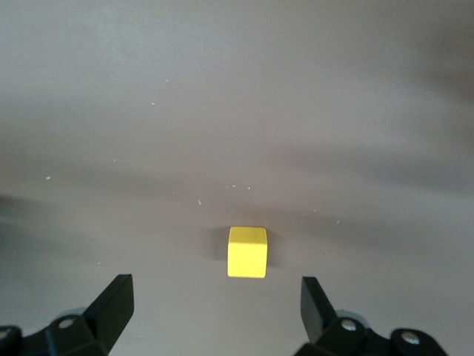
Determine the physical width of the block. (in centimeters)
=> 5.0
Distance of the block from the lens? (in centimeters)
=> 36.6
